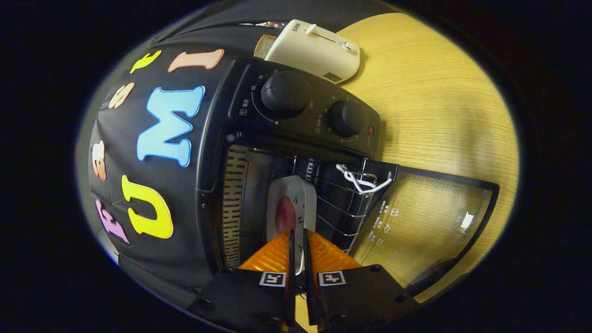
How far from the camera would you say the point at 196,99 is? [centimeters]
43.4 cm.
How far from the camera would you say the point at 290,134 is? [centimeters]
10.4 cm.
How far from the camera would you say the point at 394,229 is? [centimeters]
13.7 cm.
